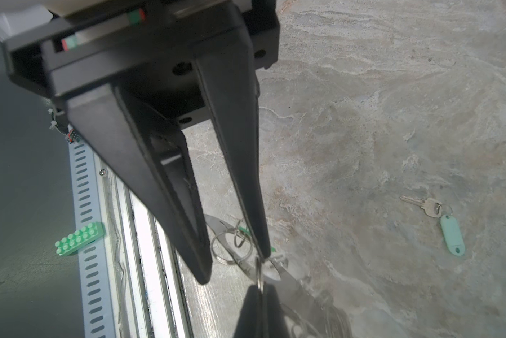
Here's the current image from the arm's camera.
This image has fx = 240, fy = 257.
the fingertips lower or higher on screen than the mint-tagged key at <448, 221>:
lower
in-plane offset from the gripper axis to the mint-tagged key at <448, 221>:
9.8 inches to the right and 5.1 inches down
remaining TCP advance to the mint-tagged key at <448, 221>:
7.8 inches
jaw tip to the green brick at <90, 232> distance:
13.8 inches
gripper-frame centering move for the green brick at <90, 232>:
9.7 inches to the left and 5.9 inches down
